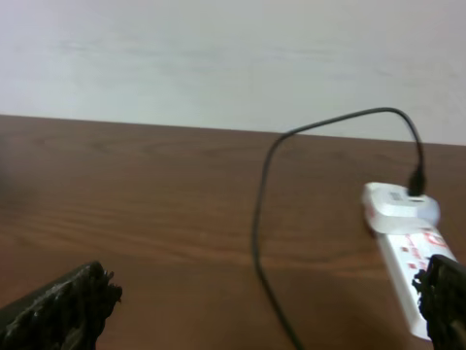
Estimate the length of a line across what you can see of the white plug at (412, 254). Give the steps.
Real span ≈ 6.7 cm
Edges: (386, 265), (445, 242)
Span in pixels = √((445 - 386)² + (265 - 242)²) = 63 px
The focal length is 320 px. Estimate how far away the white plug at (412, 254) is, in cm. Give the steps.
Distance = focal length · real span / span in pixels = 320 · 6.7 / 63 = 34.0 cm
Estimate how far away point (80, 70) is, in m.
0.595
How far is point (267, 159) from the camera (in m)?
0.525
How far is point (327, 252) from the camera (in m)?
0.346
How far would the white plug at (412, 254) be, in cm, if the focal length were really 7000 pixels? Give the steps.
Distance = focal length · real span / span in pixels = 7000 · 6.7 / 63 = 744.4 cm
